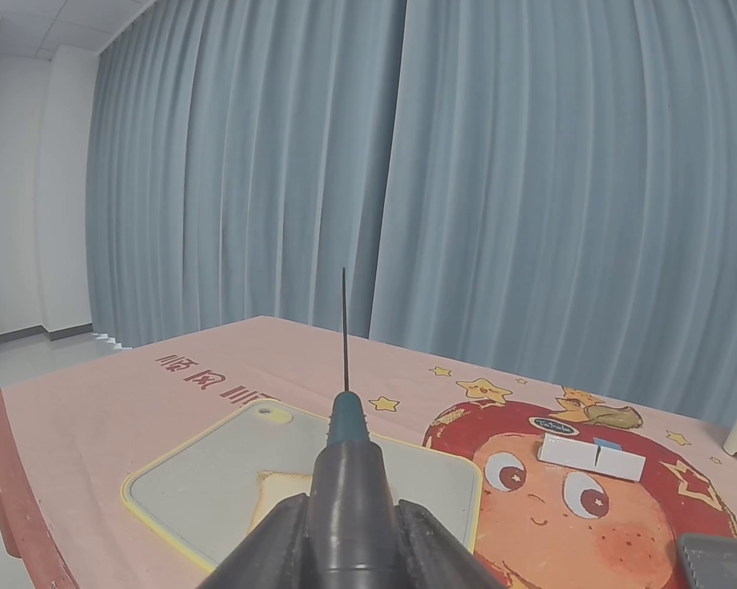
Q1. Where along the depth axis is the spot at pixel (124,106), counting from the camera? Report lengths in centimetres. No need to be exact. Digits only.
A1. 184

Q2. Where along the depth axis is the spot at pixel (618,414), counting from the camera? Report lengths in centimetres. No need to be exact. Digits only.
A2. 37

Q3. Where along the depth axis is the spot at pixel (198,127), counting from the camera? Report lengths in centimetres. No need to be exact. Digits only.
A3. 148

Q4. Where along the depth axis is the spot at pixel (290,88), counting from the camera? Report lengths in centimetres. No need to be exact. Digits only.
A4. 118

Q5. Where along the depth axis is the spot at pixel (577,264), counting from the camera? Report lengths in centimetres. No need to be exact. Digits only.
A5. 84

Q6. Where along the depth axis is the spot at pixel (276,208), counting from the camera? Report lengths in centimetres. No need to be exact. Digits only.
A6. 133

